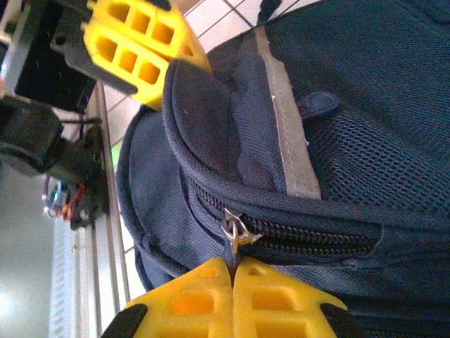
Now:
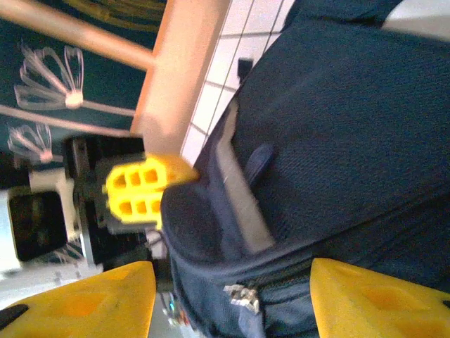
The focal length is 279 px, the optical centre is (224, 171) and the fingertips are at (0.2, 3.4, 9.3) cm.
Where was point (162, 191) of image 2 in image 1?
[167, 60]
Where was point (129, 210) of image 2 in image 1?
[108, 53]
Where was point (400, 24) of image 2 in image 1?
out of view
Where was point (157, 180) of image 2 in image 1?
[168, 44]
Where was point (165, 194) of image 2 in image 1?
[176, 65]
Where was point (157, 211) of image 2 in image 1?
[144, 78]
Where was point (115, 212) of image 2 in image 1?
[88, 44]
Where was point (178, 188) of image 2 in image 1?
[193, 68]
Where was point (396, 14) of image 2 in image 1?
out of view
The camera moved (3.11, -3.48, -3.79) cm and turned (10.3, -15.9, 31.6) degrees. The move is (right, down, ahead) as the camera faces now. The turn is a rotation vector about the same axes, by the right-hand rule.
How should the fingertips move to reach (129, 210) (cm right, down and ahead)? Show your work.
Match in image 1: (108, 53)
Lens distortion: small
With the camera's turn undone = (108, 53) rotated by (-10.3, 15.9, -31.6) degrees = (165, 162)
Parallax in y = 162 − 210 = -48 px
Pixels from centre = 162 − 171 = -9 px
Depth = (focal length × move down − pixels from centre × move ahead) / parallax = (279 × (-3.48) − (-9) × (-3.79)) / (-48) = (-970.92 − 34.11) / (-48) = -1005.03 / (-48) = 20.9 cm
Right of the camera ≈ -7.3 cm
Down from the camera ≈ 2.9 cm
Offset = (right, down, depth) − fingertips = (-7.3, 2.9, 20.9) − (0.2, 3.4, 9.3) = (-7.5, -0.5, 11.6) cm
Between the fingers? no
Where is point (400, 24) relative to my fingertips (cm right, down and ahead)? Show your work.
Match in image 1: out of view, so can't triangulate
Depth by eye ≈ 15.8 cm
Right of the camera ≈ 10.1 cm
Down from the camera ≈ -8.5 cm
Offset = (right, down, depth) − fingertips = (10.1, -8.5, 15.8) − (0.2, 3.4, 9.3) = (9.9, -11.9, 6.5) cm
Between the fingers? no
